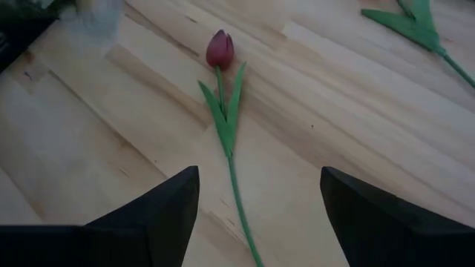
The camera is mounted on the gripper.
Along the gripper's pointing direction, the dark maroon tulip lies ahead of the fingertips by 21.9 cm.
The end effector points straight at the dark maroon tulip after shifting 3.3 cm left and 4.8 cm up.
